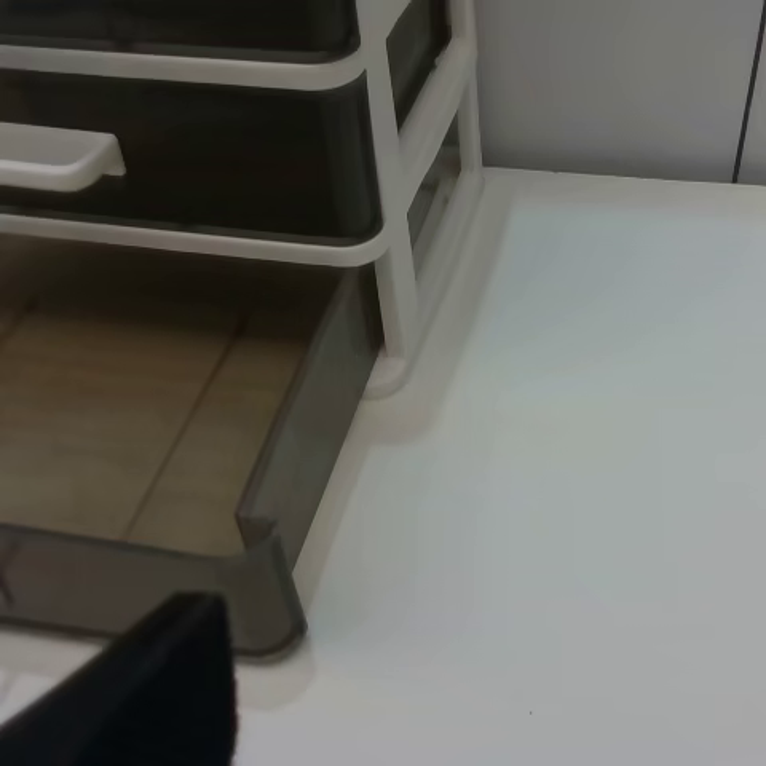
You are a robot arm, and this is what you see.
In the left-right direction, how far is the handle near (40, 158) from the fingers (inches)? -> Best guess: 7.8 in to the left.
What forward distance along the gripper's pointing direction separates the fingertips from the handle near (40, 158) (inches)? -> 13.4 in ahead.
